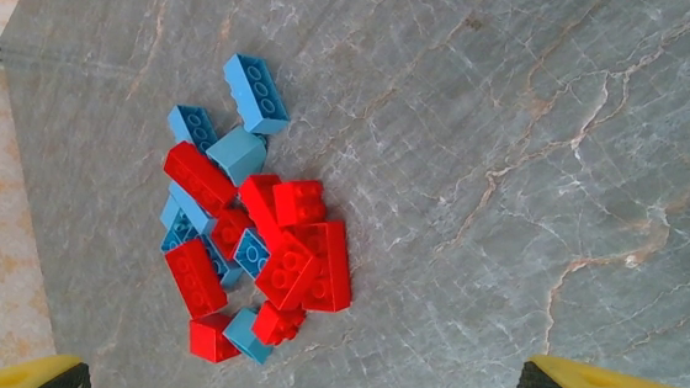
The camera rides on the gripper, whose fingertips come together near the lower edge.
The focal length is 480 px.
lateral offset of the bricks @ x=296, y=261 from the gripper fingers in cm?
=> Left 0.4 cm
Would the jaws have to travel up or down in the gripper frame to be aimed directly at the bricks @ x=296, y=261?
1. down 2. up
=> 1. down
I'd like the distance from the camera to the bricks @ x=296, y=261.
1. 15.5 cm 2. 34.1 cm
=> 2. 34.1 cm
